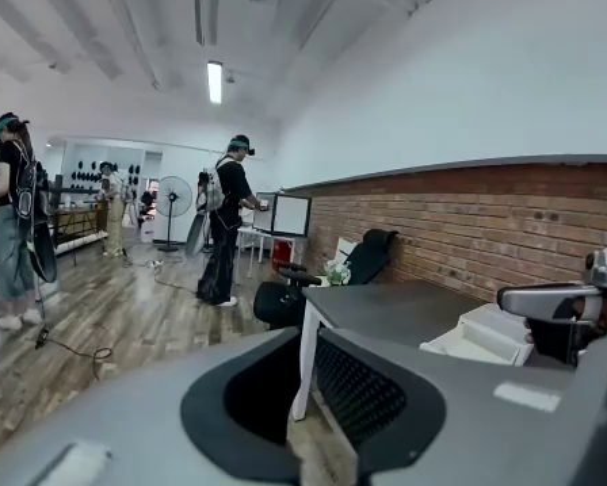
Q: Give me the range from the camera to pixel x=201, y=301. (Unit: cm) A rough figure will do. Reply in plain English.
A: It's roughly 186 cm from the lens.
Q: How far from the camera would you say pixel x=470, y=134 is in cm? A rough figure will do. Reply in plain English.
A: Roughly 73 cm.
Q: Depth to pixel x=167, y=233, please. (Unit: cm) A rough figure will do. Reply in plain English.
A: Maybe 328 cm.
